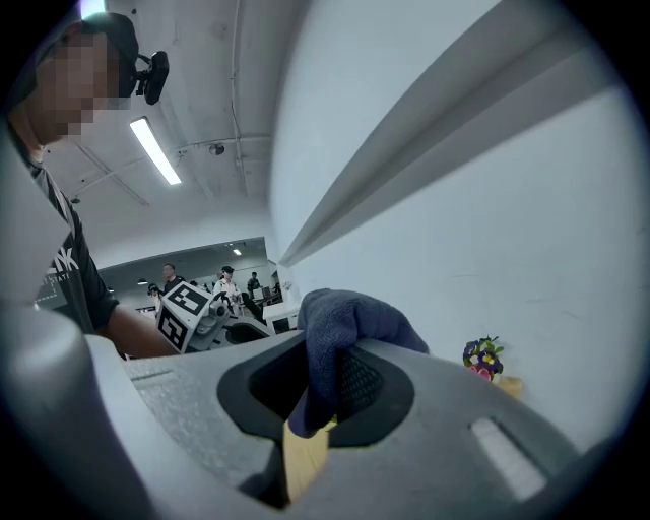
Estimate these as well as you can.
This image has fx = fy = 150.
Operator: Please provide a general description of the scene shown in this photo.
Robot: The photo is a wide-angle view past the grey body of a gripper, with a dark blue-grey cloth at its opening and a pale wall to the right, near which there is a small bunch of colourful flowers. At the left, a person wearing a dark cap with a device attached to it stands beside a piece of equipment bearing black-and-white markers. Several other people are visible in the background of the indoor room.
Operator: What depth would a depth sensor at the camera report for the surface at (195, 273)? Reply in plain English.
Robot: The depth is 3.38 m.
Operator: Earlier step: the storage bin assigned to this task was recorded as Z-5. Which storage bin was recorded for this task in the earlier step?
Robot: The recorded storage bin was Z-5.
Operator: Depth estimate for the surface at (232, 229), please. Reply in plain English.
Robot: Approximately 2.78 m.
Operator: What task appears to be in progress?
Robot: Handling a cloth with a gripper.
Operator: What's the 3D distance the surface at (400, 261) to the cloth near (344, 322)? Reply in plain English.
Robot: It comes to 0.54 m.
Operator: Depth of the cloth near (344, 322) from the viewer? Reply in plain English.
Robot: Approximately 0.09 m.
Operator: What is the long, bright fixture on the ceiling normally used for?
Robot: It is normally used to light the room.
